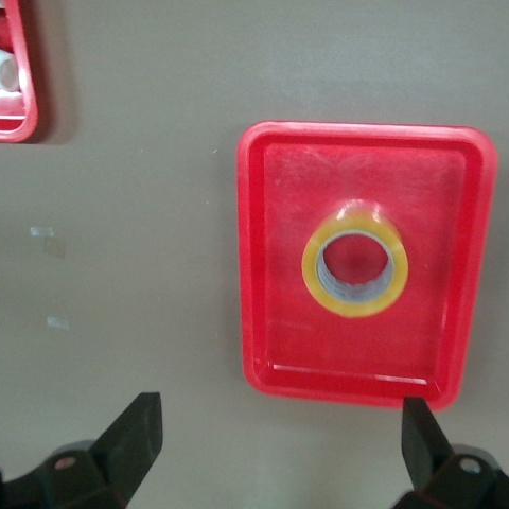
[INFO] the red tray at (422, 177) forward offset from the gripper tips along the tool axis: 291 millimeters.
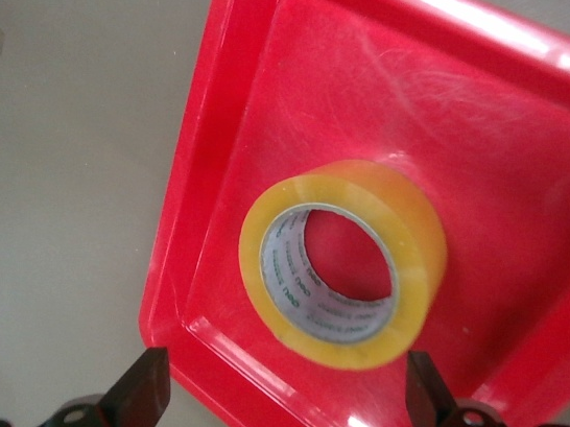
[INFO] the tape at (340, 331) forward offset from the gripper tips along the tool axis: 70 millimeters.
